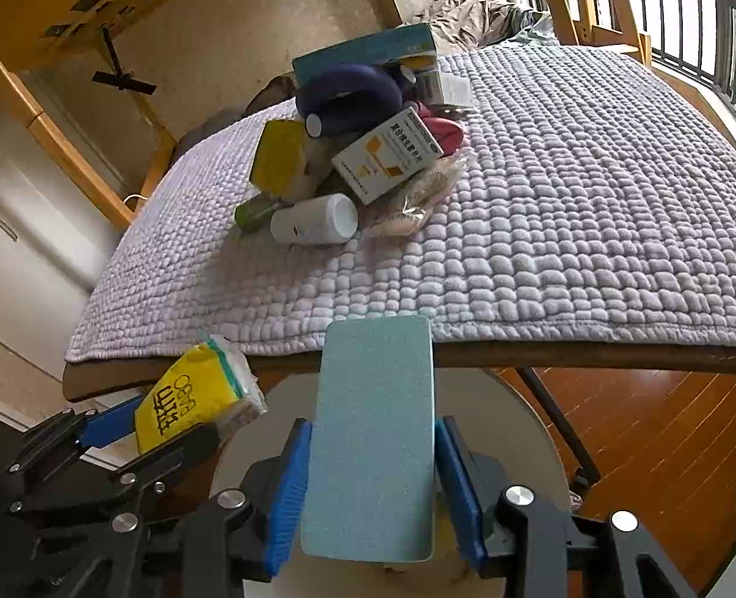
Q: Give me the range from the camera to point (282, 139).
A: 25.6 cm.
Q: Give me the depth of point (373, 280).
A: Roughly 21.3 cm.
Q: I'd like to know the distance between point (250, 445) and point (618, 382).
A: 103.6 cm or so.
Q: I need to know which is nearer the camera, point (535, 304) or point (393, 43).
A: Point (535, 304), I think.
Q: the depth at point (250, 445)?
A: I'd estimate 29.2 cm.
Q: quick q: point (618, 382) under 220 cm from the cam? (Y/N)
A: Y
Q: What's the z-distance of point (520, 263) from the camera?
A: Depth: 18.4 cm.
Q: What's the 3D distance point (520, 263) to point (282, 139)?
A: roughly 19.2 cm
